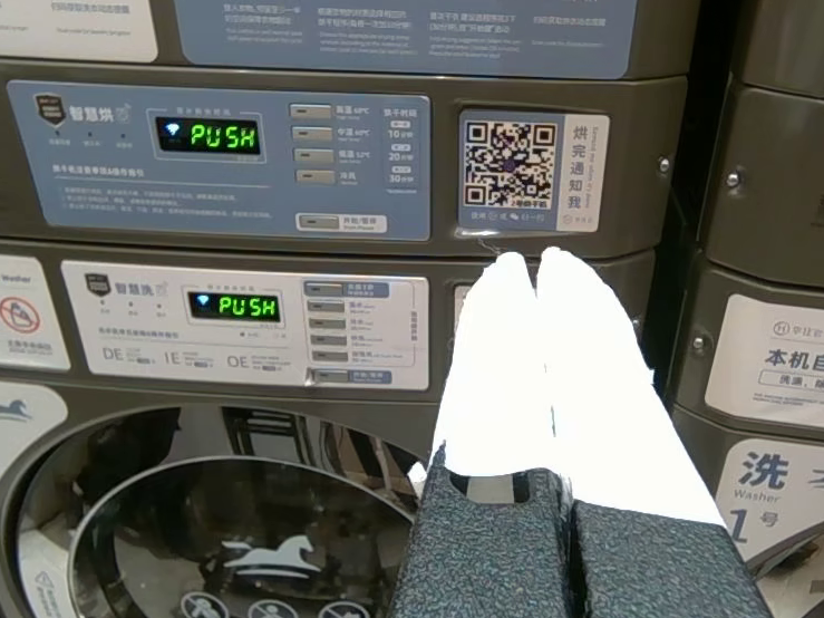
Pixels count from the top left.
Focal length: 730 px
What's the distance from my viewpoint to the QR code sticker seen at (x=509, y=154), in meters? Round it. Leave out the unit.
0.49
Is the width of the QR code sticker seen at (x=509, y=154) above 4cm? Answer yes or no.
Yes.
